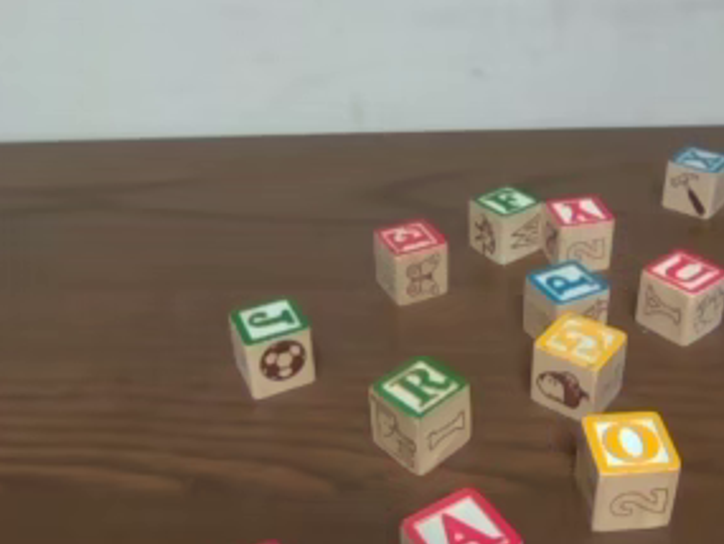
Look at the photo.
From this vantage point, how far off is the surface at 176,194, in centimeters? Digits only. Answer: 55.3
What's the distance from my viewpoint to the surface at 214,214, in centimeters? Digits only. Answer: 52.7
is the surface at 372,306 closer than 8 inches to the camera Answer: No.
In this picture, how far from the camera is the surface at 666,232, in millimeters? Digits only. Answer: 473
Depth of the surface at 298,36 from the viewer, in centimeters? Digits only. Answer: 59.4
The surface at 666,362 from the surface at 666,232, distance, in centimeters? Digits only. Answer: 12.2
